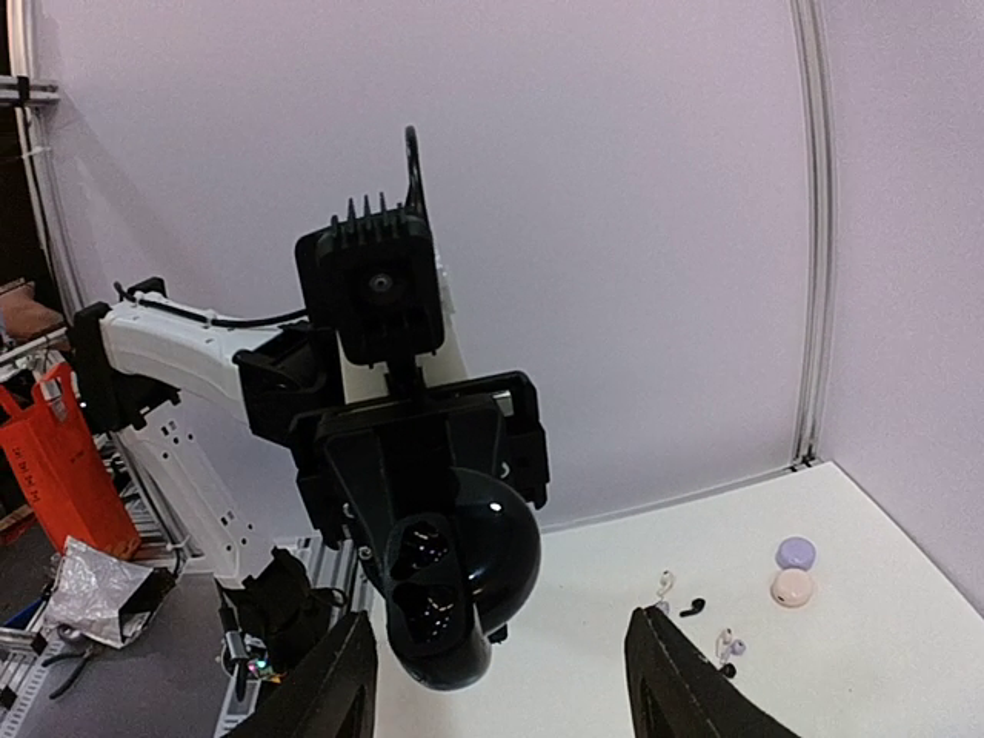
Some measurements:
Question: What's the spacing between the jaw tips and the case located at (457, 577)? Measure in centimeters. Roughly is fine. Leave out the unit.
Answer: 2

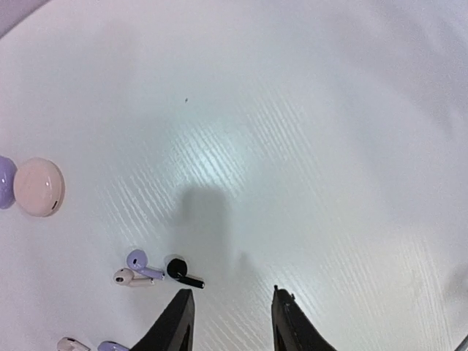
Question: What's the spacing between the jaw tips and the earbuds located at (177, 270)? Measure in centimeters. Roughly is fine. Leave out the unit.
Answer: 10

